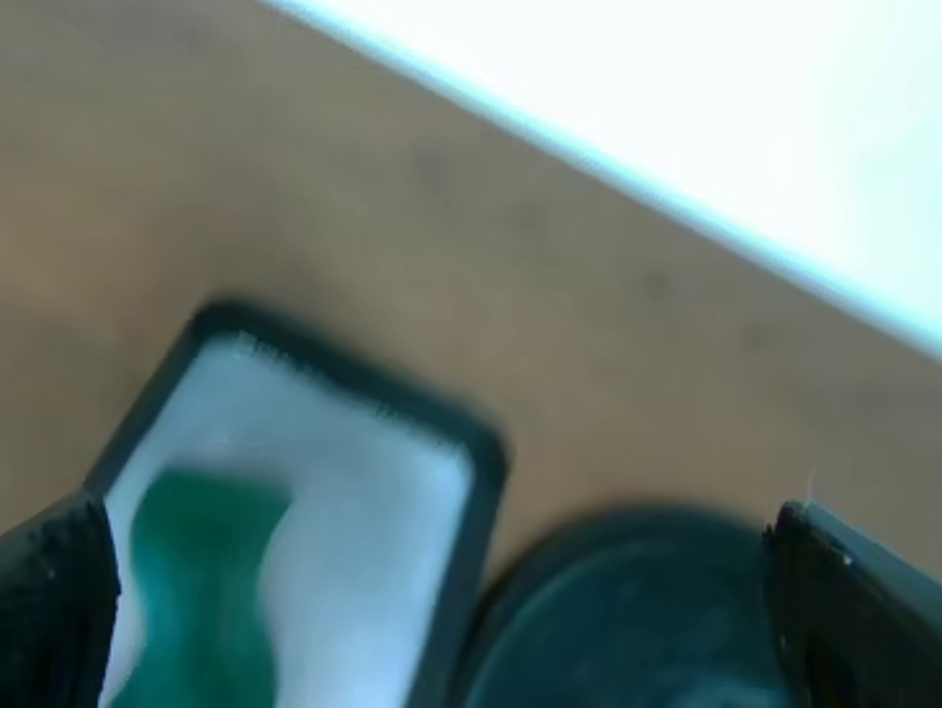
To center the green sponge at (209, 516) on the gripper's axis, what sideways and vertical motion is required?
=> Go 10.7 centimeters left and 21.2 centimeters down.
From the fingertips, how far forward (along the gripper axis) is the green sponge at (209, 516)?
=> Roughly 22.2 centimeters.
